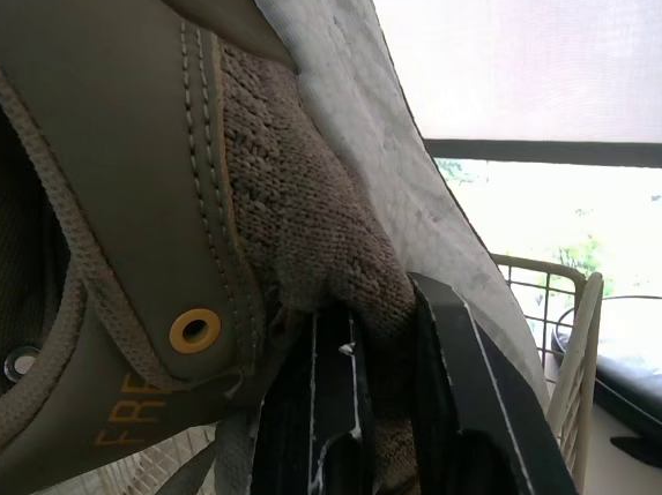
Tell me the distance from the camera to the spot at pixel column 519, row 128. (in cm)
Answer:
around 61.5 centimetres
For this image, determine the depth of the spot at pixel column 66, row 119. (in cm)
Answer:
around 6.3 centimetres
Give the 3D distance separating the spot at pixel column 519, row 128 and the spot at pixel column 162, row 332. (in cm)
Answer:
around 63.6 centimetres
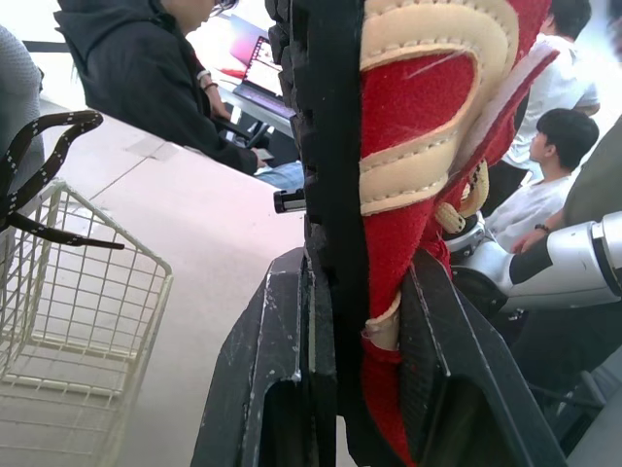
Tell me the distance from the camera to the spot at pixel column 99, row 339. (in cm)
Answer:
around 27.9 centimetres
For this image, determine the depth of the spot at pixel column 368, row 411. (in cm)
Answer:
around 7.9 centimetres
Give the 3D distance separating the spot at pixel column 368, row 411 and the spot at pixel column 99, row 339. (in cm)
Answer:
around 26.4 centimetres
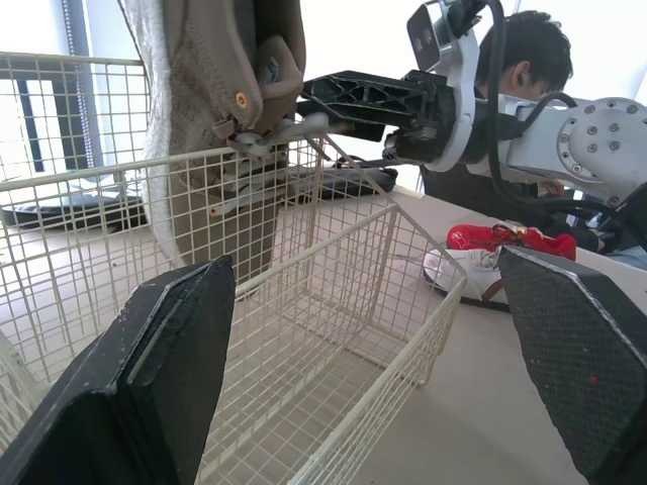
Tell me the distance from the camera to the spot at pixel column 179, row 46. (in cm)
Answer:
around 21.1 centimetres
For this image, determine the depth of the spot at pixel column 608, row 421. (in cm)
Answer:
around 6.2 centimetres
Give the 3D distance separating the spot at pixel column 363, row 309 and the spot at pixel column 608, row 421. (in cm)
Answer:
around 34.2 centimetres
